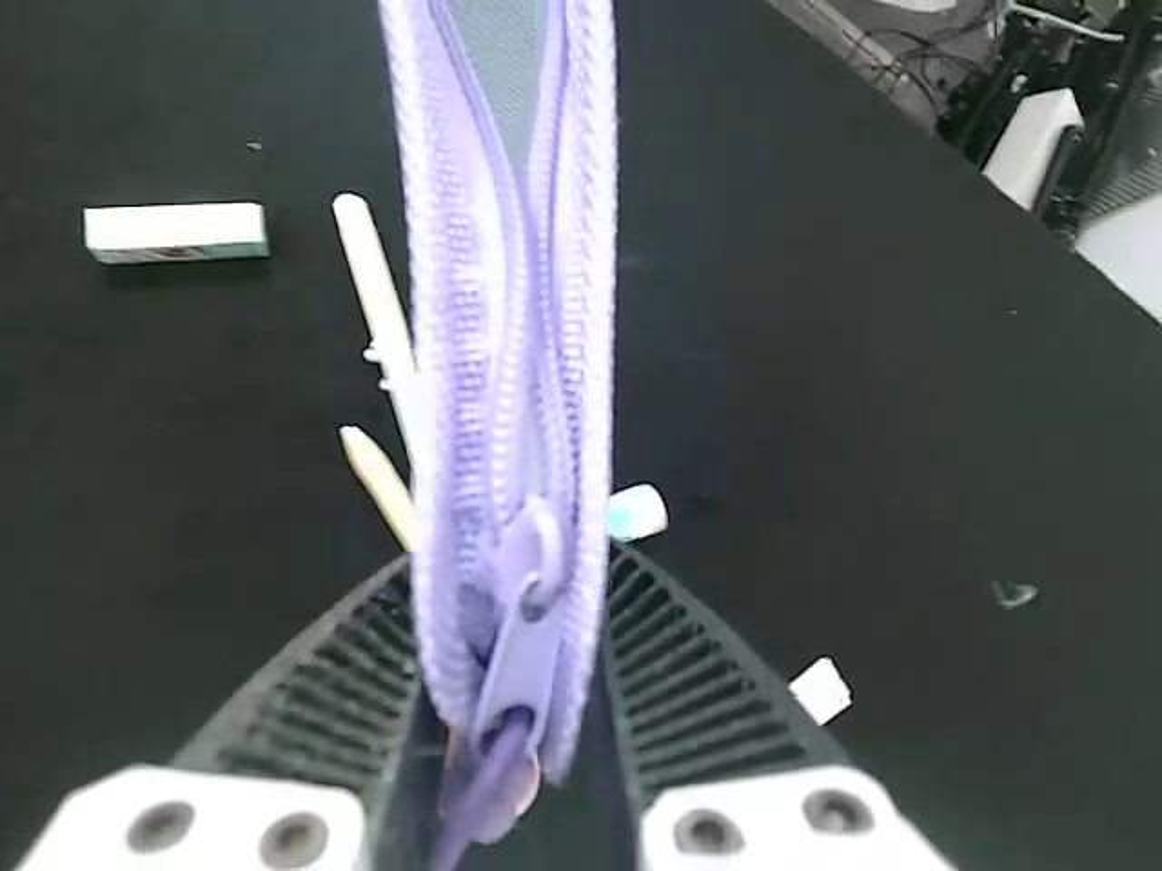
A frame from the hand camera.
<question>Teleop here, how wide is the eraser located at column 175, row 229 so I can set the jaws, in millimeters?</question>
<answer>22 millimeters</answer>
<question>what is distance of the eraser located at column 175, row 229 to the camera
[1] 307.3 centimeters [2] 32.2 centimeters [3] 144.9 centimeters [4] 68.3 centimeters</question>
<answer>2</answer>
